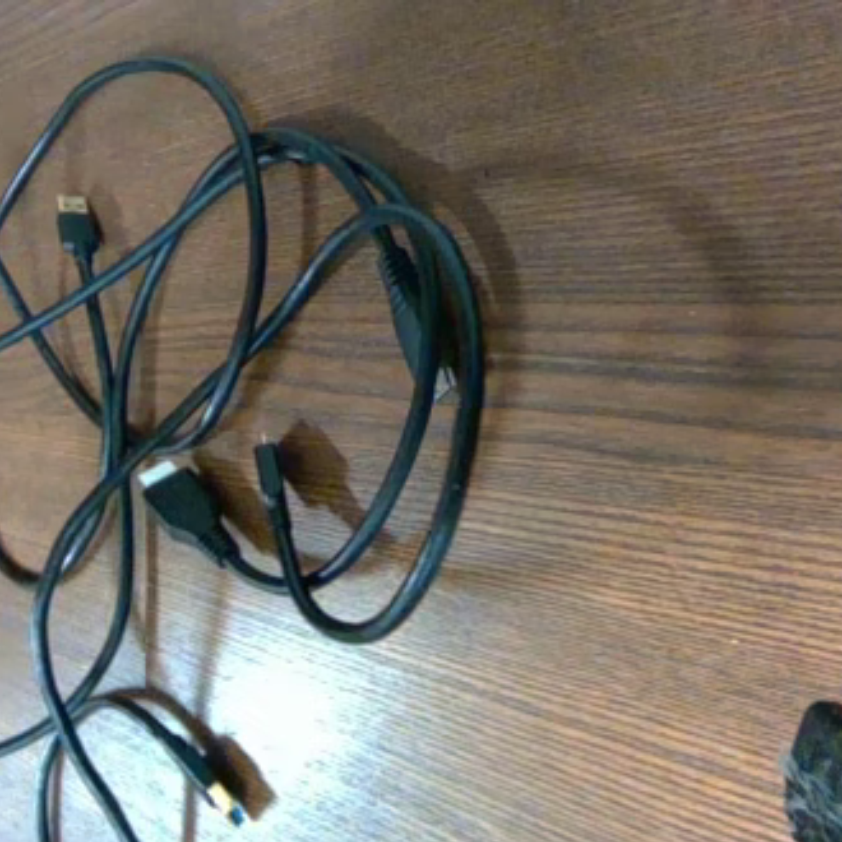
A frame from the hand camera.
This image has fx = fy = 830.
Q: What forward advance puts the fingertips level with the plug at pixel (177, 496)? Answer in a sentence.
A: The approach depth from the fingertips to the plug at pixel (177, 496) is about 0.193 m.
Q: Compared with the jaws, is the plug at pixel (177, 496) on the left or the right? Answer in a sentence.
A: In the photo, the plug at pixel (177, 496) is found to the left of the gripper.
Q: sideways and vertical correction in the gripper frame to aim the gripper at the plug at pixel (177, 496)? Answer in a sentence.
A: The sideways and vertical offset from the gripper's axis to the plug at pixel (177, 496) is 0.075 m left and 0.066 m down.
